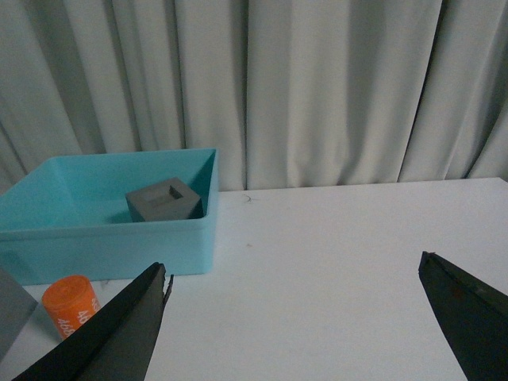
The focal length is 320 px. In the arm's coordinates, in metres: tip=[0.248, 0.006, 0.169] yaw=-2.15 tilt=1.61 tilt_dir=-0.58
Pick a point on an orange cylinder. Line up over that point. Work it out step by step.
Orange cylinder: pixel (72, 305)
Going straight down, the gripper lands: below the image
Offset right in the image: about -0.200 m
Offset up in the image: about 0.152 m
Image right, in the arm's axes = (cos(yaw), sin(yaw)) = (cos(-2.15), sin(-2.15)) = (-0.547, -0.837)
Image up, in the arm's axes = (-sin(yaw), cos(yaw)) = (0.837, -0.547)
Move = offset right * image right + offset up * image up = -0.200 * (-0.547, -0.837) + 0.152 * (0.837, -0.547) = (0.237, 0.084) m
Goal = tip + move = (0.248, 0.006) + (0.237, 0.084) = (0.485, 0.090) m
Distance to move = sqrt(0.237^2 + 0.084^2) = 0.251 m
Lined up before moving (within 0.02 m)? 0.251 >= 0.02, so no
